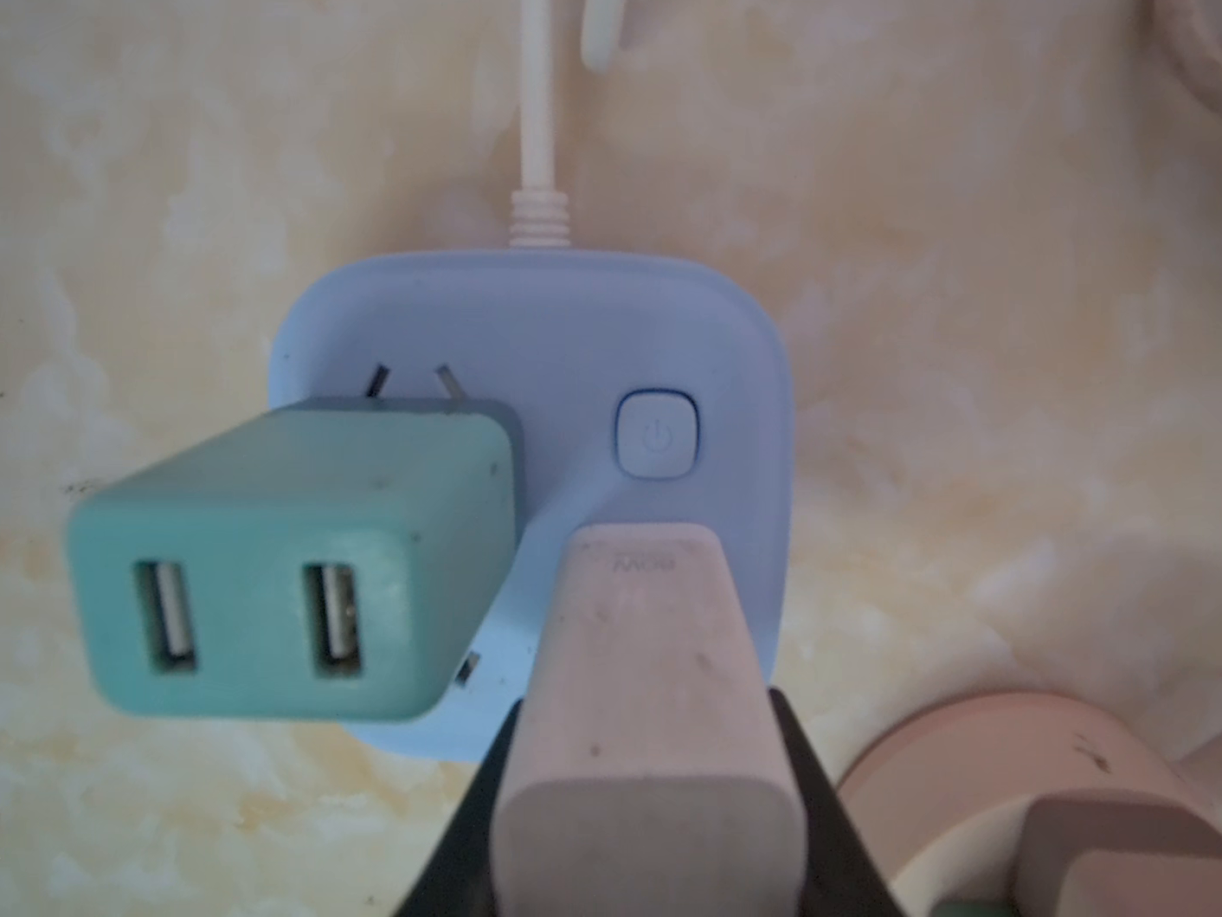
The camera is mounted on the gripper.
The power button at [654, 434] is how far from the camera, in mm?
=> The power button at [654, 434] sits about 96 mm away.
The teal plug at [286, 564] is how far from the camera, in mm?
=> The teal plug at [286, 564] sits about 62 mm away.
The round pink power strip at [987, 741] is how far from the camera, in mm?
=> The round pink power strip at [987, 741] sits about 137 mm away.
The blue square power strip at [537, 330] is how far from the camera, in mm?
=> The blue square power strip at [537, 330] sits about 93 mm away.
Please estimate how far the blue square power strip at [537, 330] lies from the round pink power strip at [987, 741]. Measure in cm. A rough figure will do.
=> Best guess: 14 cm.
